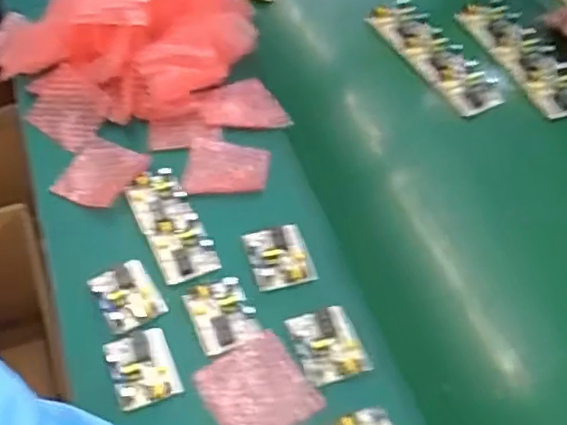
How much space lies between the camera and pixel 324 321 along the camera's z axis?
0.726 meters

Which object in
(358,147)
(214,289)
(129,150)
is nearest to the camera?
(214,289)

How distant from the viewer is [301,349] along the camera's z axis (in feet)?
2.323

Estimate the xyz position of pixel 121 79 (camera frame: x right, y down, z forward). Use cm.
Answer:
(-22.4, -18.2, 84.9)

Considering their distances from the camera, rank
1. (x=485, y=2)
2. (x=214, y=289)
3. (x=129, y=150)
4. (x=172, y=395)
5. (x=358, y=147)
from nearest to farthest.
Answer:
(x=172, y=395), (x=214, y=289), (x=129, y=150), (x=358, y=147), (x=485, y=2)

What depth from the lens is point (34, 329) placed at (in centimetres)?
101.6

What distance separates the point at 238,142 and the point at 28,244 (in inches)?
12.72

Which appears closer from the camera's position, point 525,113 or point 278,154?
point 278,154

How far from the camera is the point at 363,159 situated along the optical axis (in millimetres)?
949

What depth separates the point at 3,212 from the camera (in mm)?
791

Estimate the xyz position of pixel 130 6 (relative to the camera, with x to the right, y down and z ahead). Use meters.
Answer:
(-0.200, -0.268, 0.809)

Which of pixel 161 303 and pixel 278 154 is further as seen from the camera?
pixel 278 154

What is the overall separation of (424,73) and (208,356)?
0.579m

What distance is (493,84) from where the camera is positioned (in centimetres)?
100.0

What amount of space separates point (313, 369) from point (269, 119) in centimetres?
36.9

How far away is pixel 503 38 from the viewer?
1.069 m

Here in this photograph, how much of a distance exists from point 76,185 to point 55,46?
0.228m

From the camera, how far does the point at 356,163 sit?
94.4cm

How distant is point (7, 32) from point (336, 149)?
54.7cm

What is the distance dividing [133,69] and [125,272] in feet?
0.953

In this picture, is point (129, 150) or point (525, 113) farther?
point (525, 113)

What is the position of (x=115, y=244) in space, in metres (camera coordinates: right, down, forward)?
(-0.221, 0.043, 0.804)

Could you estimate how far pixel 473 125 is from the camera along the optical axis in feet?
3.204
